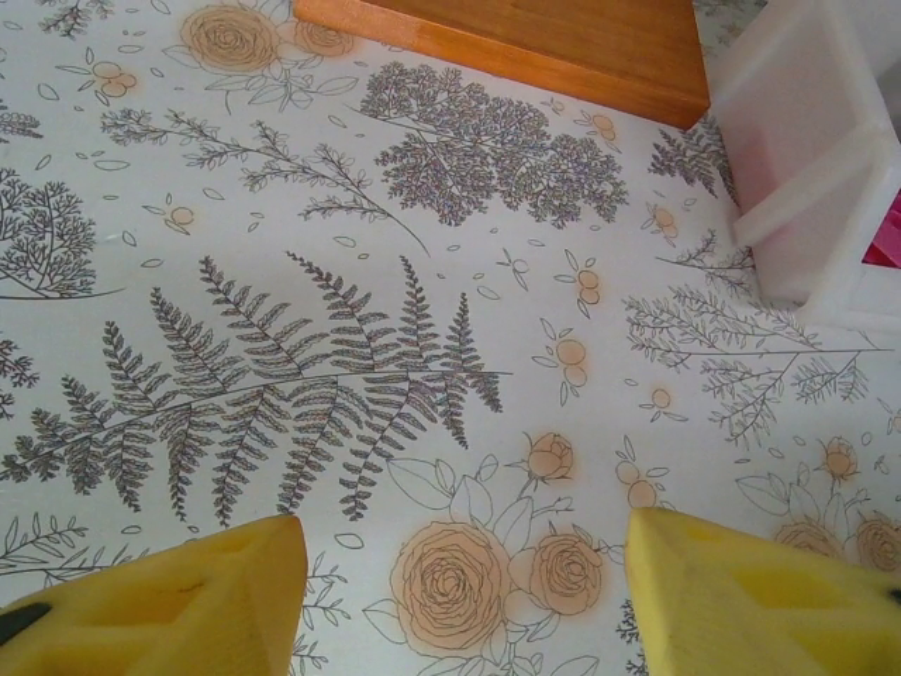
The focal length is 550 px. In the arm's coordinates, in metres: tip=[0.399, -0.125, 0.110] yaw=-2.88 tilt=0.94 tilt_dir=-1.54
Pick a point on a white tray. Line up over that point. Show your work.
White tray: pixel (803, 169)
Going straight down, the gripper lands at: (381, 570)
Offset right in the picture ≈ 0.171 m
Offset up in the picture ≈ 0.160 m
Picture right, in the arm's axes = (cos(yaw), sin(yaw)) = (cos(-2.88), sin(-2.88)) = (-0.966, -0.259)
Picture up, in the arm's axes = (-sin(yaw), cos(yaw)) = (0.259, -0.966)
Move = offset right × picture right + offset up × picture up = 0.171 × (-0.966, -0.259) + 0.160 × (0.259, -0.966) = (-0.124, -0.199) m
Target = tip + move = (0.399, -0.125) + (-0.124, -0.199) = (0.275, -0.324) m
Length of the move = √((-0.124)² + (-0.199)²) = 0.234 m
Lined up already (within 0.02 m)? 0.234 ≥ 0.02, so no
